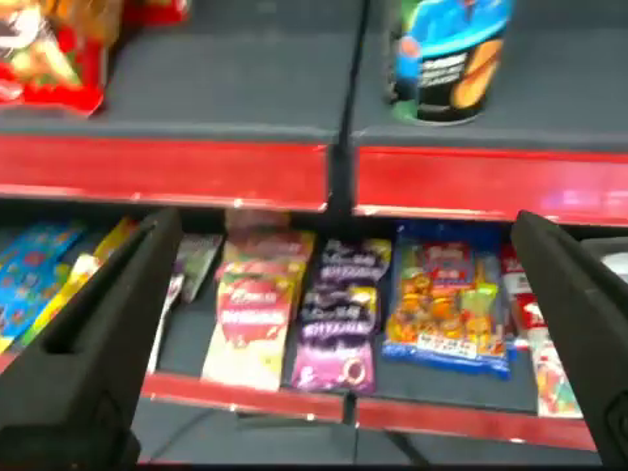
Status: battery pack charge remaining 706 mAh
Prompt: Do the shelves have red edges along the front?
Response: Yes, they do.

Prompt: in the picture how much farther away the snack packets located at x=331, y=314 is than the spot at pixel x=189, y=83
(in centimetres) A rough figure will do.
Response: 31 cm

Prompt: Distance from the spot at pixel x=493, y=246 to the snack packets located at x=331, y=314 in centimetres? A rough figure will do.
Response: 27 cm

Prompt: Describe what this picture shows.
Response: A gripper's two dark fingers reach toward dark shelves with red edges, which hold colorful snack packets and a can.

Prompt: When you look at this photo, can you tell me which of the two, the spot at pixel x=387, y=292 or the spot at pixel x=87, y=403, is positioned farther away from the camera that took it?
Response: the spot at pixel x=387, y=292

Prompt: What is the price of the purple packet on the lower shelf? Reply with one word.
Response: Unknown

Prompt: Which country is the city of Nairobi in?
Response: Nairobi is in Kenya.

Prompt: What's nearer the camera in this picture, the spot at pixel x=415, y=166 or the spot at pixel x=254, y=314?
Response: the spot at pixel x=415, y=166

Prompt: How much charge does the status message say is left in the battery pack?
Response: The battery pack has 706 mAh remaining.

